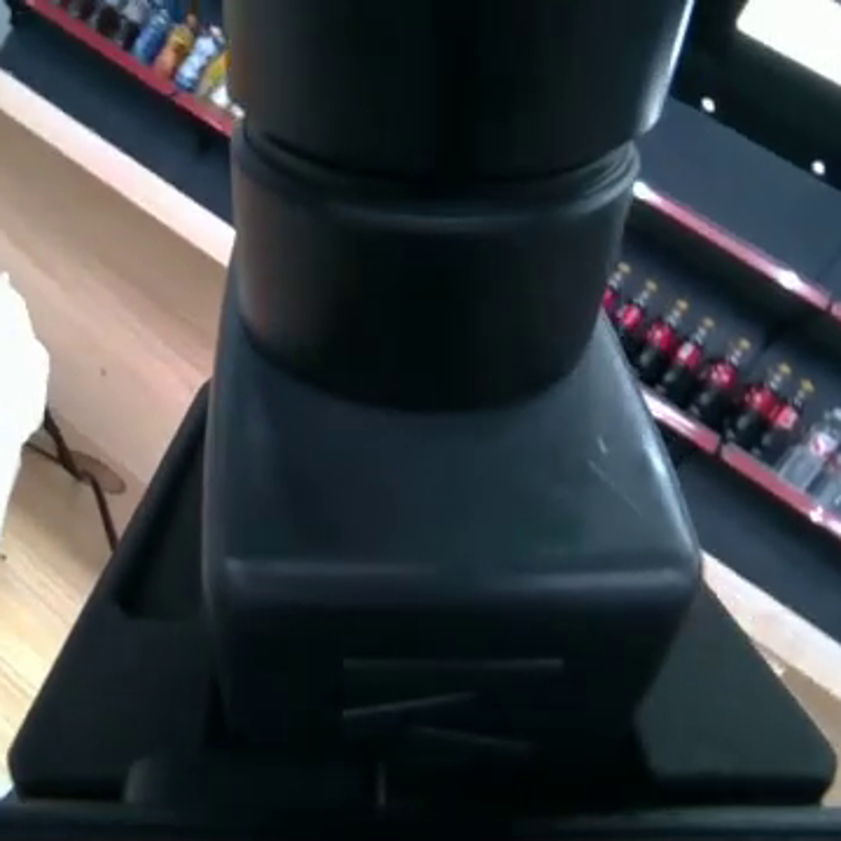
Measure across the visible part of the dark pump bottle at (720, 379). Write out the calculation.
Physical size ~ 20.6 cm
Edge pixels: (704, 421), (737, 339)
Size in the image = sqrt((737 - 704)**2 + (421 - 339)**2) = 88 px
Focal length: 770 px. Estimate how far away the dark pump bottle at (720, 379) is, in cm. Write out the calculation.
Distance = focal length * physical size / size in the image = 770 * 20.6 / 88 = 180.3 cm
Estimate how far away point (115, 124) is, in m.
2.041
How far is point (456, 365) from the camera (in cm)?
6.2
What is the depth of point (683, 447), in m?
1.759
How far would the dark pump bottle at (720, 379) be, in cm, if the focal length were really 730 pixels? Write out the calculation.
Distance = focal length * physical size / size in the image = 730 * 20.6 / 88 = 170.9 cm
